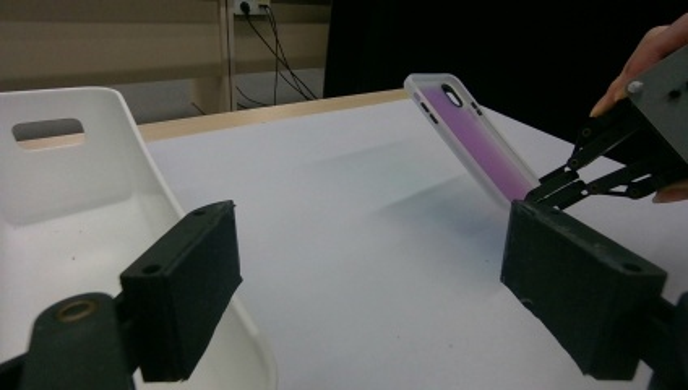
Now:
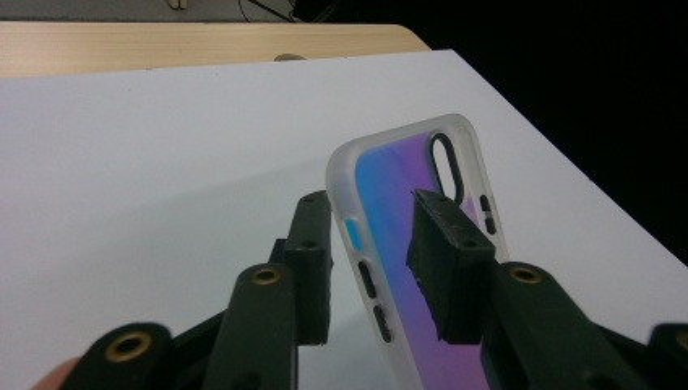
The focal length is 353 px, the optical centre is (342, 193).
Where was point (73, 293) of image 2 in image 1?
[265, 205]
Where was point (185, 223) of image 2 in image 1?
[308, 179]
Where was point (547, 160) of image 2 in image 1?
[544, 136]
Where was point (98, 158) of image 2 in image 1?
[254, 158]
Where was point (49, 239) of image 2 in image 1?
[245, 188]
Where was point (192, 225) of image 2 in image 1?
[312, 179]
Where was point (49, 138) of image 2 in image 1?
[229, 153]
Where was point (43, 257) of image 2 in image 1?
[245, 194]
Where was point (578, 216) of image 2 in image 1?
hidden
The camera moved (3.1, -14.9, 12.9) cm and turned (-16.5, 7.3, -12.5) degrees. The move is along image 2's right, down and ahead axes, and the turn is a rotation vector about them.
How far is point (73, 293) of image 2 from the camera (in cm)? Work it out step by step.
In image 1: (265, 205)
Lens distortion: small
Without the rotation = (265, 205) rotated by (16.5, -7.3, 12.5) degrees = (223, 77)
Shift in y = 77 - 293 = -216 px
Pixels from centre = 77 - 193 = -116 px
Depth = (focal length * move down - pixels from centre * move ahead) / shift = (353 * (-14.9) - (-116) * 12.9) / (-216) = (-5259.7 - (-1496.4)) / (-216) = -3763.3 / (-216) = 17.4 cm
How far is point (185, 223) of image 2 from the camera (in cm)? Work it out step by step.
In image 1: (308, 179)
Lens distortion: small
Without the rotation = (308, 179) rotated by (16.5, -7.3, 12.5) degrees = (274, 59)
Shift in y = 59 - 223 = -164 px
Pixels from centre = 59 - 193 = -134 px
Depth = (focal length * move down - pixels from centre * move ahead) / shift = (353 * (-14.9) - (-134) * 12.9) / (-164) = (-5259.7 - (-1728.6)) / (-164) = -3531.1 / (-164) = 21.5 cm
